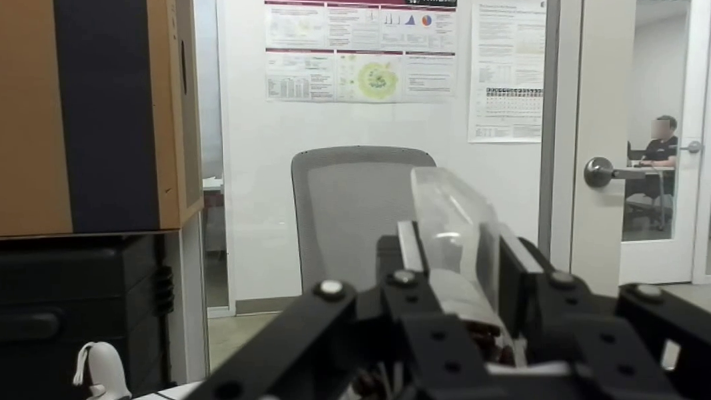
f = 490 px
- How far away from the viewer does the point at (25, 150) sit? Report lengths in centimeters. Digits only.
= 93.1
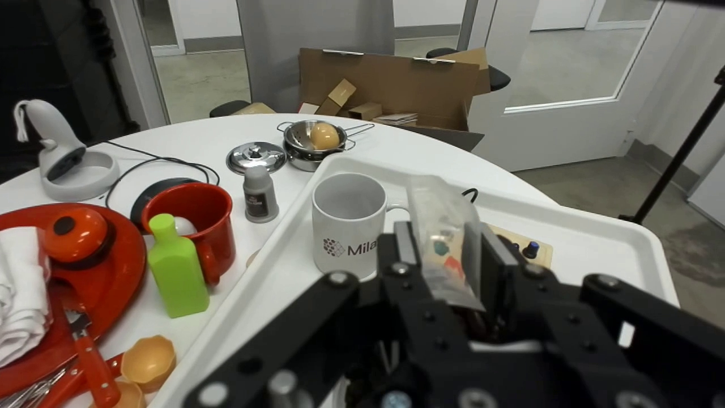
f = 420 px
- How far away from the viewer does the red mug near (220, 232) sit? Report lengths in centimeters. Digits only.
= 44.6
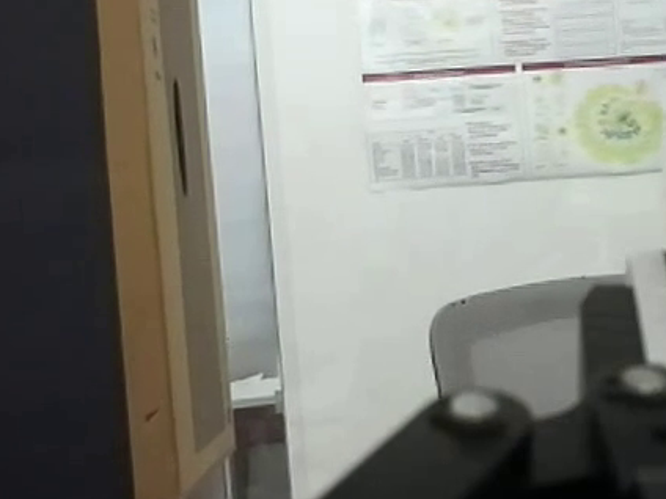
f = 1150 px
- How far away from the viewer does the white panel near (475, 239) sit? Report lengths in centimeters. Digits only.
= 291.3
